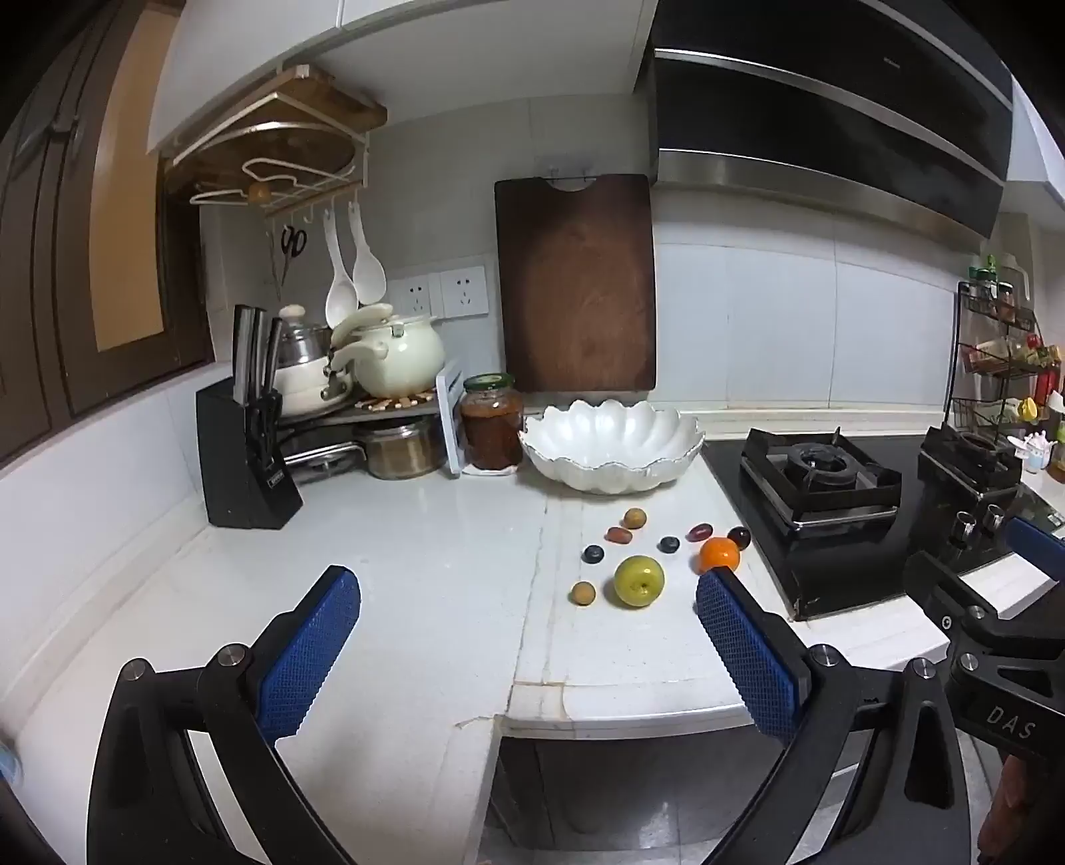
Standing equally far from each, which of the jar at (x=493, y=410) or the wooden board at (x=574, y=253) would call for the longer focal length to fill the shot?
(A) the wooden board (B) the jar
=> B
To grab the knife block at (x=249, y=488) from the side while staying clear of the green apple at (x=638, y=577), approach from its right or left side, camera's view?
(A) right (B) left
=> B
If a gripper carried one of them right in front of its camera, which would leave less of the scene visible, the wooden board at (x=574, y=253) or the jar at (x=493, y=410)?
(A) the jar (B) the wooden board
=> B
